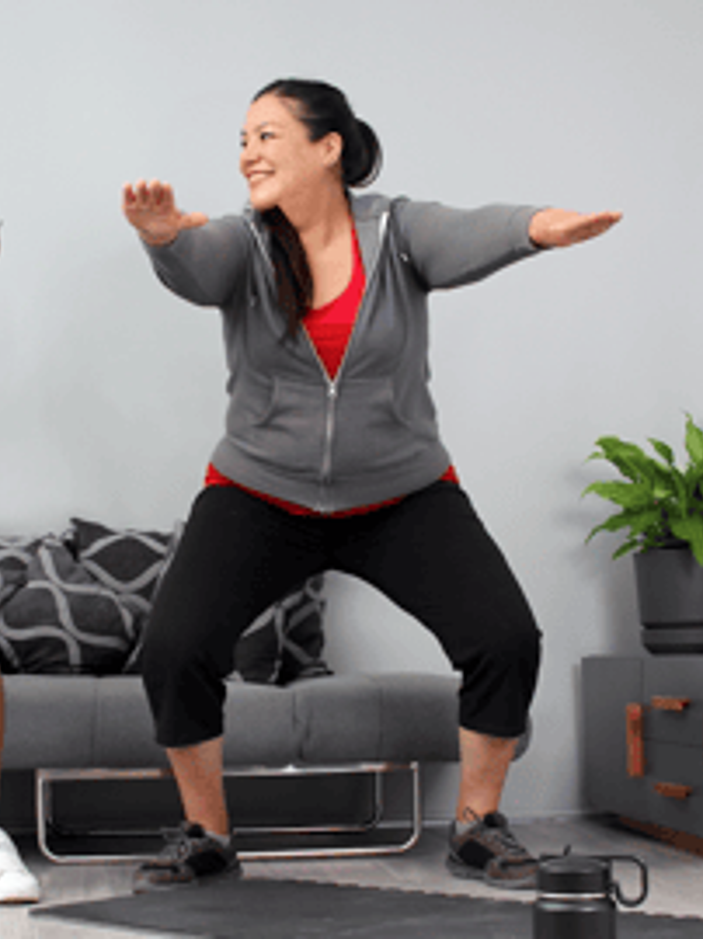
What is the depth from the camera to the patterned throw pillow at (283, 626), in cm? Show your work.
Opposite edges: (314, 577), (313, 678)
True span across the view ≈ 23.0 cm
Span in pixels = sqrt((314 - 313)^2 + (678 - 577)^2) = 101 px
Focal length ≈ 1410 px
Distance from the camera = focal length * true span / span in pixels = 1410 * 23.0 / 101 = 321.1 cm
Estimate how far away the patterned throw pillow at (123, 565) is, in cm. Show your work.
Opposite edges: (70, 538), (172, 554)
True span across the view ≈ 23.9 cm
Span in pixels = sqrt((172 - 70)^2 + (554 - 538)^2) = 103 px
Distance from the camera = focal length * true span / span in pixels = 1410 * 23.9 / 103 = 327.2 cm
